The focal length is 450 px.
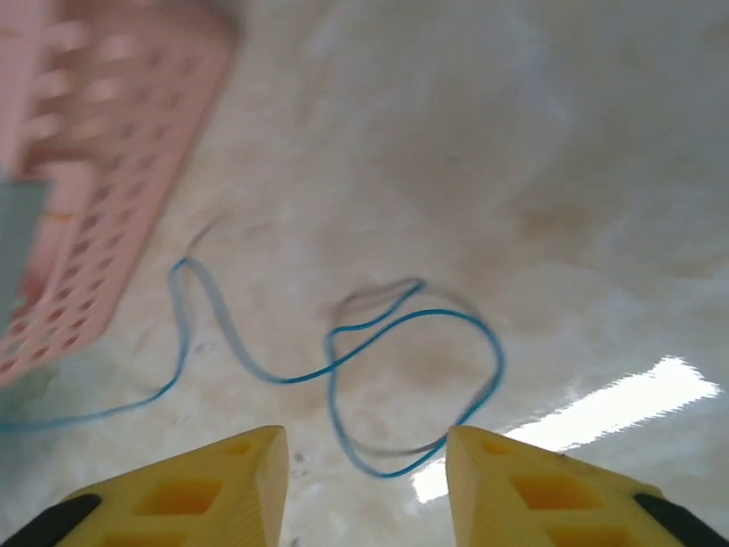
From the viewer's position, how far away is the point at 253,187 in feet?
0.637

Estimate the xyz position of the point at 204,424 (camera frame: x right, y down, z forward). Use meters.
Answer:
(-0.086, 0.078, 0.239)

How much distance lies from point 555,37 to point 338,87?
7.5 cm

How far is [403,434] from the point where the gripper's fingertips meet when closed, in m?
0.100

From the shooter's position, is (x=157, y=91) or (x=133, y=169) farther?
(x=133, y=169)

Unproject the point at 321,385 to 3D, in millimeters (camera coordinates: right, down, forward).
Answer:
(-19, 48, 200)

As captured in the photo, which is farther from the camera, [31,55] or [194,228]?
[194,228]

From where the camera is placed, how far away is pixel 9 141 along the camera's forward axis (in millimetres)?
123

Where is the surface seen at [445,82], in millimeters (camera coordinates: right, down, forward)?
(28, -66, 152)

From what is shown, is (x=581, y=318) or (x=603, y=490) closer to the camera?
(x=603, y=490)

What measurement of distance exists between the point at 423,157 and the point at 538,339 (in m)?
0.075

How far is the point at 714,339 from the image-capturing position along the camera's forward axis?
133 millimetres

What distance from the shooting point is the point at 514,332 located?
15.9cm

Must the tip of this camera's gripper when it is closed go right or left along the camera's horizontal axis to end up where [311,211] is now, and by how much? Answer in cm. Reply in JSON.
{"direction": "left", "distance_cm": 2.2}

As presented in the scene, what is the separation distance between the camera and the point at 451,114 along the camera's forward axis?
15.3 cm

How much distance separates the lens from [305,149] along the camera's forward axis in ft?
0.589

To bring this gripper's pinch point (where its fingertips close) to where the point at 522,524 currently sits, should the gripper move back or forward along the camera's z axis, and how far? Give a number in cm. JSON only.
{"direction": "back", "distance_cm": 3.6}

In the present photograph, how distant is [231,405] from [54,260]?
0.105m

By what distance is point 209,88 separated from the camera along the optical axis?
18.5 centimetres

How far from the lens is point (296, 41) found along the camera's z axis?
17.2cm

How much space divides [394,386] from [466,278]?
5.5 centimetres

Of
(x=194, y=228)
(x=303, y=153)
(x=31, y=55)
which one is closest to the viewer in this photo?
(x=31, y=55)

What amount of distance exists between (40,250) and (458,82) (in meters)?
0.158

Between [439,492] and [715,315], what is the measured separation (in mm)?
121

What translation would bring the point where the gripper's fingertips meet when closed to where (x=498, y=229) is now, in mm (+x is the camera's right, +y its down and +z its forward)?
(45, -52, 61)

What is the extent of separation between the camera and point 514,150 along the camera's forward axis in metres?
0.147

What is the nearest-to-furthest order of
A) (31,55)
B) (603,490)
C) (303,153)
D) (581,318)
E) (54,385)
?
(603,490), (31,55), (581,318), (303,153), (54,385)
